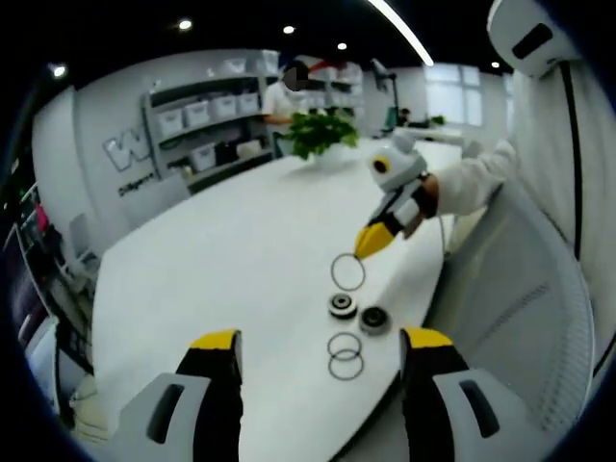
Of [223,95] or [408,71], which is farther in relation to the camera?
[408,71]

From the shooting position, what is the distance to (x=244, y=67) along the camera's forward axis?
1.891 m

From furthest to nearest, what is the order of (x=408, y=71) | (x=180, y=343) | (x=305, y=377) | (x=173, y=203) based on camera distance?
(x=408, y=71) → (x=173, y=203) → (x=180, y=343) → (x=305, y=377)

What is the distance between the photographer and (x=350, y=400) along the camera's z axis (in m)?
0.177

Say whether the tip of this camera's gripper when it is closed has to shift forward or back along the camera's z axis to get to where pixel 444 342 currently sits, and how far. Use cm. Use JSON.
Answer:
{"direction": "back", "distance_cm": 3.7}

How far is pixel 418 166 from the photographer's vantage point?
9.73 inches

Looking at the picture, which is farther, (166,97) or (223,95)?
(223,95)

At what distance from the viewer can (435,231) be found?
42.2 cm

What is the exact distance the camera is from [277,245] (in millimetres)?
466

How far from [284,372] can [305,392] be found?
3.9 centimetres

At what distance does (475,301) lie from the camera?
0.631 feet

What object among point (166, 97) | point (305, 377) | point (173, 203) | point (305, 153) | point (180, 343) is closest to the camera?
point (305, 377)

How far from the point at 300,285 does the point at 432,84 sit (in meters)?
5.390

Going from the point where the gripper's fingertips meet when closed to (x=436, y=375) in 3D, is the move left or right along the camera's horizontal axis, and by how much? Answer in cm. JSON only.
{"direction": "right", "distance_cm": 4.4}

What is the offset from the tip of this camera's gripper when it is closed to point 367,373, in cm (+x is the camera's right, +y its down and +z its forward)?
(5.9, 10.8, 8.8)

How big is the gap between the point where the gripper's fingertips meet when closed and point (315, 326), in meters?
0.176

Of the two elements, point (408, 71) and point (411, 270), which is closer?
point (411, 270)

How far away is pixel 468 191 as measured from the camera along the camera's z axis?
0.256 m

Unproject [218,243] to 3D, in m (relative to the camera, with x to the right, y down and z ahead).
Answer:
(-0.261, 0.020, 0.510)

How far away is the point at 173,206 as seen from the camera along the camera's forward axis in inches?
39.96

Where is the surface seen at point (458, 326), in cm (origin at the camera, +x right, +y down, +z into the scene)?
(18.5, 11.7, 19.9)

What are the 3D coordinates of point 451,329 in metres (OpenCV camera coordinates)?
(0.183, 0.125, 0.210)

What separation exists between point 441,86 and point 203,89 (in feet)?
15.742

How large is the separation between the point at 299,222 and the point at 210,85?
232.5 cm

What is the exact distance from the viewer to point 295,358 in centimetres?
23.5

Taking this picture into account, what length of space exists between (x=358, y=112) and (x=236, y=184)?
3.912 m

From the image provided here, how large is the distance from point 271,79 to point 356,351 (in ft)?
9.998
